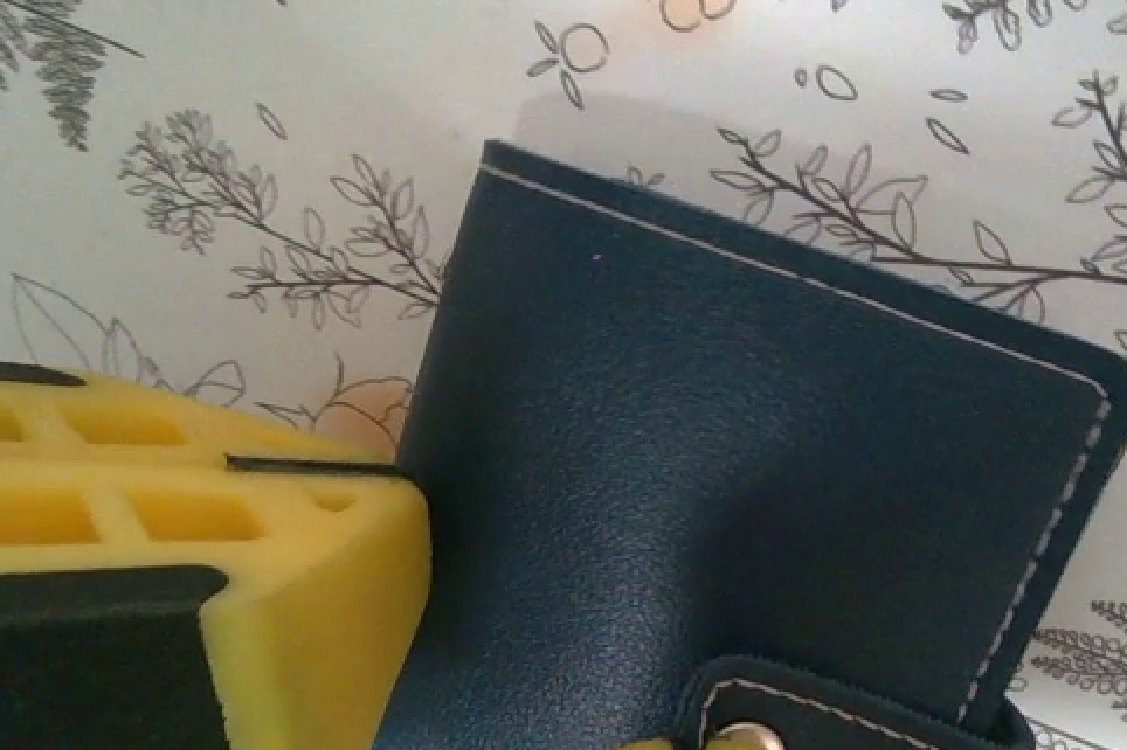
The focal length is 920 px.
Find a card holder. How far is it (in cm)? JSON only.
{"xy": [704, 442], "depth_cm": 9.7}
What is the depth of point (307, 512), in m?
0.09
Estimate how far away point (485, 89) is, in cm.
11.4
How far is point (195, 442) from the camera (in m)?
0.09
